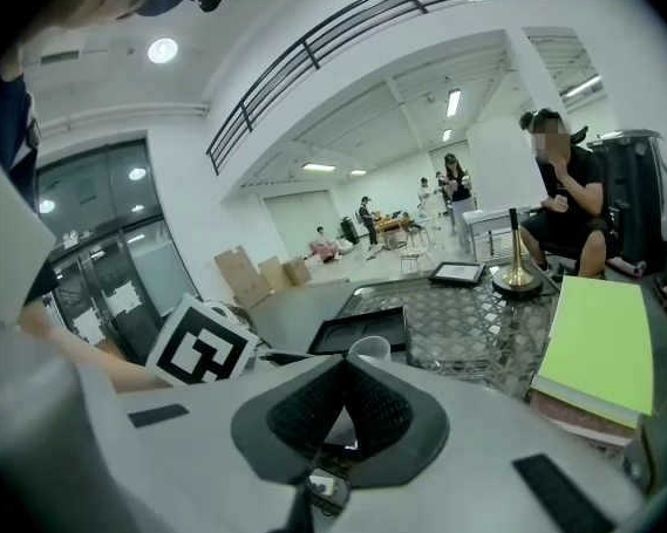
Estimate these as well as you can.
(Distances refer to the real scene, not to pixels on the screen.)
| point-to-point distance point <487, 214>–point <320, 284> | 286 cm |
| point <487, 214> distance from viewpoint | 145 cm |
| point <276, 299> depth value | 355 cm |
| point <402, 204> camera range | 533 cm |
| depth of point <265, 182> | 403 cm |
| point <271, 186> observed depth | 445 cm |
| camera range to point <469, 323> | 31 cm |
